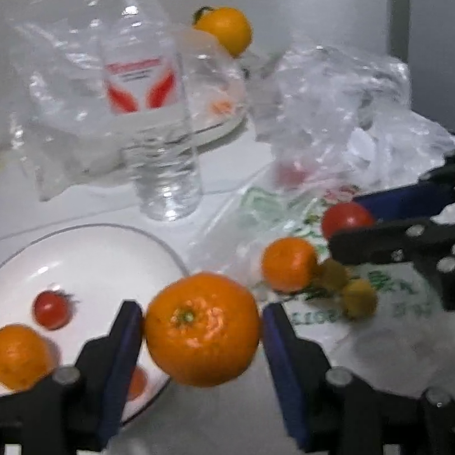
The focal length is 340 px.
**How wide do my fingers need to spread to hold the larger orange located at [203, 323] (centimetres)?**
4.0 cm

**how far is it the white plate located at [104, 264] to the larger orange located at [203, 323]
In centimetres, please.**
17.3 cm

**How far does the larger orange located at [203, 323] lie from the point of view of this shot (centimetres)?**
10.8 cm

